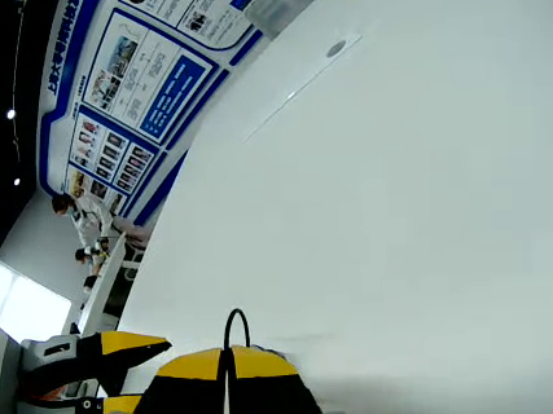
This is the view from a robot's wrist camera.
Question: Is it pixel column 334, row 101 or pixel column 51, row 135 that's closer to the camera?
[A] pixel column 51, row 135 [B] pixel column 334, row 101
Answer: [B]

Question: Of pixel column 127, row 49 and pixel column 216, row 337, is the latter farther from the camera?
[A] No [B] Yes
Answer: [A]

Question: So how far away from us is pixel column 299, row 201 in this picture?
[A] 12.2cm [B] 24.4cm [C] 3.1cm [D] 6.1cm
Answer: [B]

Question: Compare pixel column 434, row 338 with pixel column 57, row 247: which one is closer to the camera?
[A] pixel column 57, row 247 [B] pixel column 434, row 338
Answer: [B]

